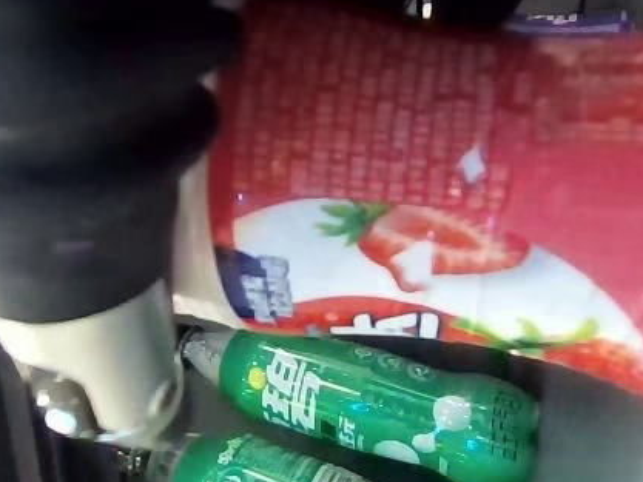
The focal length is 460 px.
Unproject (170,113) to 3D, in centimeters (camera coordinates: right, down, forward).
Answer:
(-1.9, -1.6, 5.7)

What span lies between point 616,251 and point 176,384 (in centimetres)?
7.4

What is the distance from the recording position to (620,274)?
6.9cm

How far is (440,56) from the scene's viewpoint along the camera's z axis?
74 mm

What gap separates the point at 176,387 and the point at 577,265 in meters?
0.07

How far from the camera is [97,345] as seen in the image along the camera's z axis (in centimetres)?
7.0

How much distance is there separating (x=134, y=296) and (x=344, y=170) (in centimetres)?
3.7

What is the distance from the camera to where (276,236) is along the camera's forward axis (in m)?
0.07

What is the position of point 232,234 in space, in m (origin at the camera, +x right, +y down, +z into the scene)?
(-0.014, -0.001, 0.073)

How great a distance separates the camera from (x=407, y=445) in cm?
26.5

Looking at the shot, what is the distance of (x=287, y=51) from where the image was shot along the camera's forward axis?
0.07 m

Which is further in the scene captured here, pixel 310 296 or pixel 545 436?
pixel 545 436

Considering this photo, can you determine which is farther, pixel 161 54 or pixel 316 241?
pixel 316 241

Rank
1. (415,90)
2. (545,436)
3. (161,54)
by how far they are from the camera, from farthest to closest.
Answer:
(545,436)
(415,90)
(161,54)

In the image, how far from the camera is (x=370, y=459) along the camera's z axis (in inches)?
10.92

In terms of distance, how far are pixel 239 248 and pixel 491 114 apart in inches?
1.70

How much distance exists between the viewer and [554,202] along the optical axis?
2.66 inches

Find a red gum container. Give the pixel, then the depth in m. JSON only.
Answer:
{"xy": [460, 205], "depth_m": 0.069}
